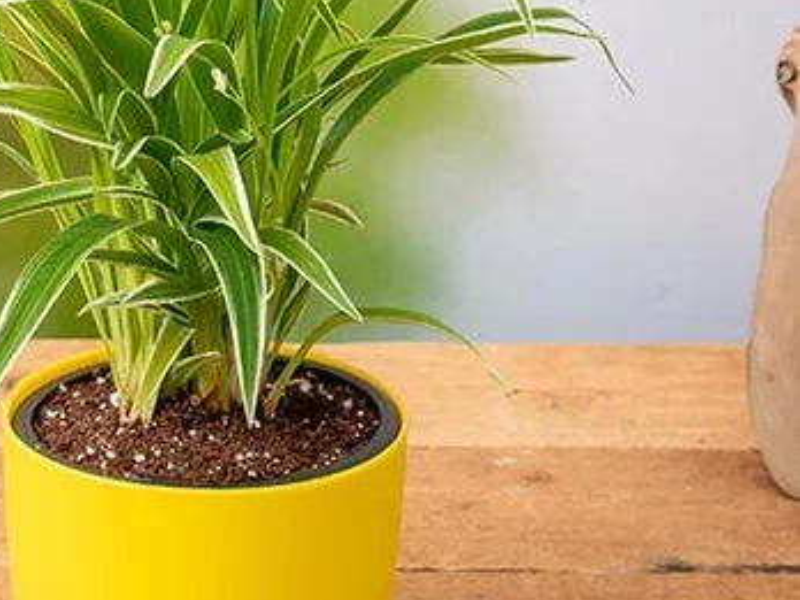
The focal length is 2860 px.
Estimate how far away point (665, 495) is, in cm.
106.1
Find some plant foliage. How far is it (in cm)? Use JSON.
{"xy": [187, 60], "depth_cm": 82.5}
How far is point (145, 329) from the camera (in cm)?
86.3
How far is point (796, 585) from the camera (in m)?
0.985
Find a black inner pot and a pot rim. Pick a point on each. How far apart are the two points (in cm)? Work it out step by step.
Black inner pot: at (329, 470), depth ≈ 83.1 cm
Pot rim: at (297, 481), depth ≈ 82.2 cm
Gap across the image ≈ 1.0 cm
Depth gap = 83.1 - 82.2 = 0.9 cm
Distance = √(gap across the image² + depth gap²) = √(1.0² + 0.9²) = 1.3 cm
